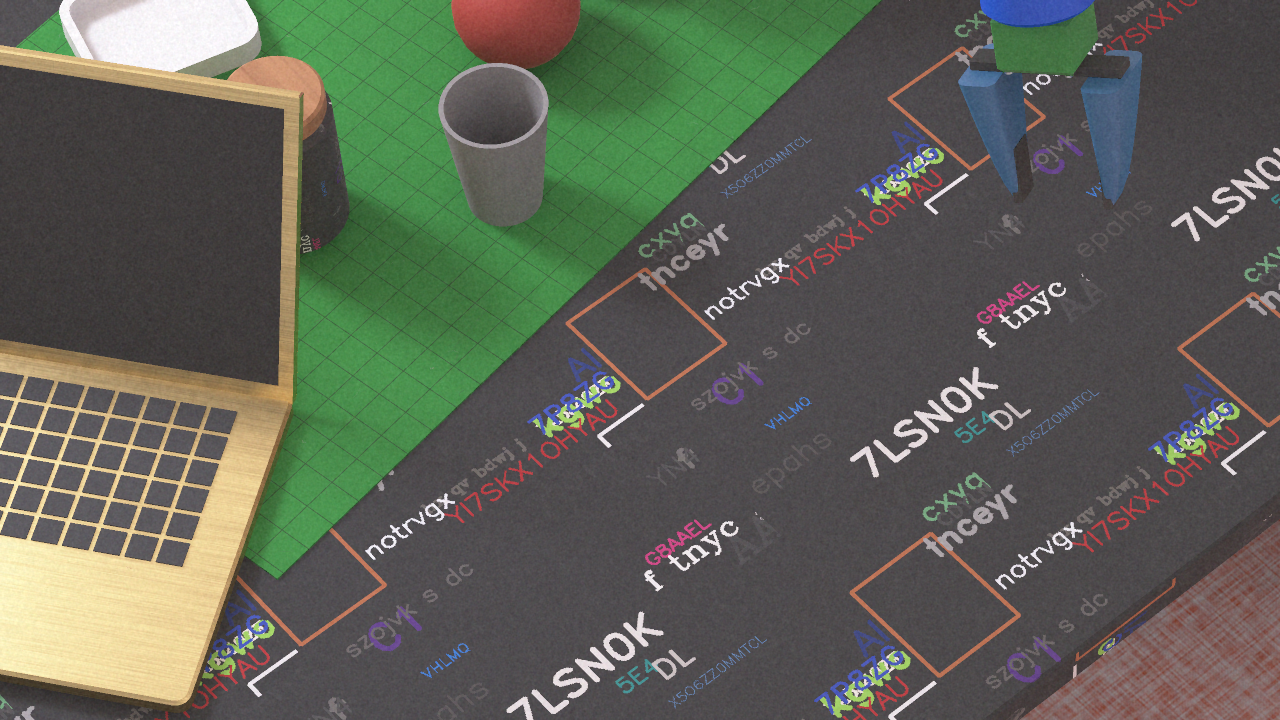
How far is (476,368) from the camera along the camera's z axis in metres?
2.642

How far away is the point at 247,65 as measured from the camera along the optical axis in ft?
8.646

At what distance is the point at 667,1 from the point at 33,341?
463 millimetres

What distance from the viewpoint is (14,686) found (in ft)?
8.302

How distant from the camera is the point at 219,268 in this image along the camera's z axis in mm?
2590

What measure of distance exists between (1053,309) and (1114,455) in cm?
11.1

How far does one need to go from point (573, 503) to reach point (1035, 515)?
0.877 ft

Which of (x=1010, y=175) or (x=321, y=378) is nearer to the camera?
(x=1010, y=175)

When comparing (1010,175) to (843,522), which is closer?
(1010,175)

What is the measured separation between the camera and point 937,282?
2.662 meters

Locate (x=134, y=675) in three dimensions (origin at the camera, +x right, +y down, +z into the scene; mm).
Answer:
(-286, 178, 2514)

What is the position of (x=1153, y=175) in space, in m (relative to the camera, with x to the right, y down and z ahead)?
(0.312, -0.112, 2.701)

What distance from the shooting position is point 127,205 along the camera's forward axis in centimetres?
258.6

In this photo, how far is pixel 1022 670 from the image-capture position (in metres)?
2.499

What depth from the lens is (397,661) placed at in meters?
2.526

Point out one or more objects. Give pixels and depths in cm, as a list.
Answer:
- tray [163, 33]: 280.5 cm

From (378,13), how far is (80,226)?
0.300 meters
